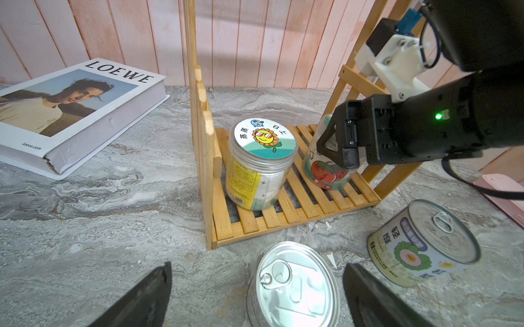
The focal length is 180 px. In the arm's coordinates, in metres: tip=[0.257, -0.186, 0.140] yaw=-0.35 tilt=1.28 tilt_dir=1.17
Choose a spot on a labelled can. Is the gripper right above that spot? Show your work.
Labelled can: at (422, 244)
Spot straight below the gripper: (235, 318)
Gap right in the image ≈ 0.190 m
Gap up in the image ≈ 0.053 m
Image right, in the arm's axes = (cos(yaw), sin(yaw)) = (cos(-0.35), sin(-0.35)) = (0.939, -0.343)
Image up, in the arm's axes = (-sin(yaw), cos(yaw)) = (0.343, 0.939)
Move = gap right × image right + gap up × image up = 0.190 × (0.939, -0.343) + 0.053 × (0.343, 0.939) = (0.197, -0.015) m
Goal = tip + move = (0.257, -0.186) + (0.197, -0.015) = (0.454, -0.201) m
Length of the move = √(0.197² + (-0.015)²) = 0.198 m
Lined up (within 0.02 m)? 0.198 ≥ 0.02, so no
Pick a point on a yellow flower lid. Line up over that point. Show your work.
Yellow flower lid: at (262, 159)
Spot straight below the gripper: (235, 318)
Gap right in the image ≈ 0.010 m
Gap up in the image ≈ 0.109 m
Image right, in the arm's axes = (cos(yaw), sin(yaw)) = (cos(-0.35), sin(-0.35)) = (0.939, -0.343)
Image up, in the arm's axes = (-sin(yaw), cos(yaw)) = (0.343, 0.939)
Move = gap right × image right + gap up × image up = 0.010 × (0.939, -0.343) + 0.109 × (0.343, 0.939) = (0.047, 0.099) m
Goal = tip + move = (0.257, -0.186) + (0.047, 0.099) = (0.304, -0.087) m
Length of the move = √(0.047² + 0.099²) = 0.110 m
Lined up before the move (within 0.02 m)? 0.110 ≥ 0.02, so no
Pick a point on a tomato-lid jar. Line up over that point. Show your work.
Tomato-lid jar: at (324, 172)
Spot straight below the gripper: (235, 318)
Gap right in the image ≈ 0.118 m
Gap up in the image ≈ 0.161 m
Image right, in the arm's axes = (cos(yaw), sin(yaw)) = (cos(-0.35), sin(-0.35)) = (0.939, -0.343)
Image up, in the arm's axes = (-sin(yaw), cos(yaw)) = (0.343, 0.939)
Move = gap right × image right + gap up × image up = 0.118 × (0.939, -0.343) + 0.161 × (0.343, 0.939) = (0.166, 0.111) m
Goal = tip + move = (0.257, -0.186) + (0.166, 0.111) = (0.423, -0.075) m
Length of the move = √(0.166² + 0.111²) = 0.200 m
Lined up before the move (within 0.02 m)? 0.200 ≥ 0.02, so no
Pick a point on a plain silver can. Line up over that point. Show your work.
Plain silver can: at (295, 286)
Spot straight below the gripper: (235, 318)
Gap right in the image ≈ 0.046 m
Gap up in the image ≈ 0.013 m
Image right, in the arm's axes = (cos(yaw), sin(yaw)) = (cos(-0.35), sin(-0.35)) = (0.939, -0.343)
Image up, in the arm's axes = (-sin(yaw), cos(yaw)) = (0.343, 0.939)
Move = gap right × image right + gap up × image up = 0.046 × (0.939, -0.343) + 0.013 × (0.343, 0.939) = (0.048, -0.004) m
Goal = tip + move = (0.257, -0.186) + (0.048, -0.004) = (0.305, -0.190) m
Length of the move = √(0.048² + (-0.004)²) = 0.048 m
Lined up before the move (within 0.02 m)? 0.048 ≥ 0.02, so no
